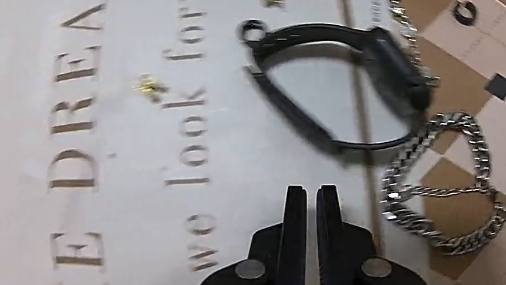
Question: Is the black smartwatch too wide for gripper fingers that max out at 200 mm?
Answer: No.

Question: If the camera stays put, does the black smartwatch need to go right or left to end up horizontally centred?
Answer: Left.

